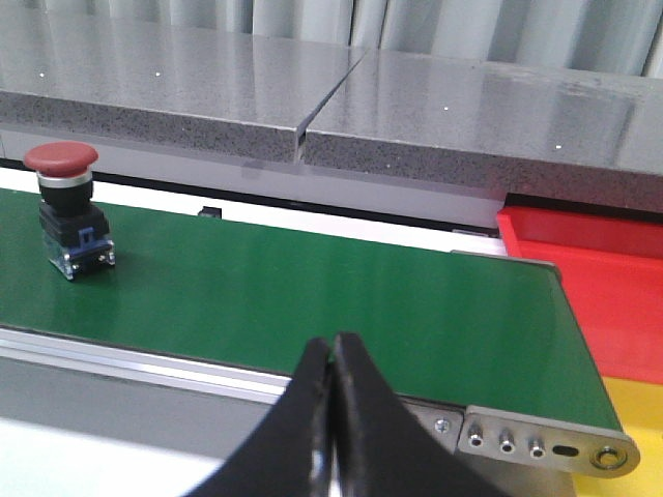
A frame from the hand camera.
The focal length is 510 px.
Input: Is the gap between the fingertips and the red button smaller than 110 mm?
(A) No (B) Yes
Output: A
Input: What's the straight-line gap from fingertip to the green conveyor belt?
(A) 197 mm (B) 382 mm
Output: A
